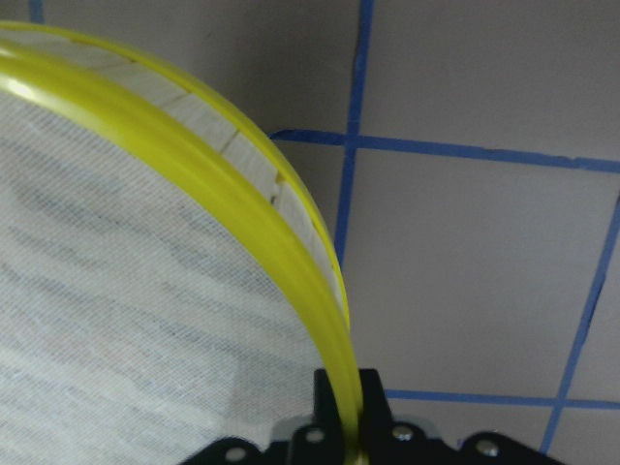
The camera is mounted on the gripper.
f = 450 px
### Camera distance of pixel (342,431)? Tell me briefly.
Approximately 12.5cm.

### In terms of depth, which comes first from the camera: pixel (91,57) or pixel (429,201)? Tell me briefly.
Pixel (91,57) is closer to the camera.

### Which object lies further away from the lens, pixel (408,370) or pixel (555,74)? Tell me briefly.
Pixel (408,370) is further.

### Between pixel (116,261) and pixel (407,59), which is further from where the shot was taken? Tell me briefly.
Farther: pixel (407,59)

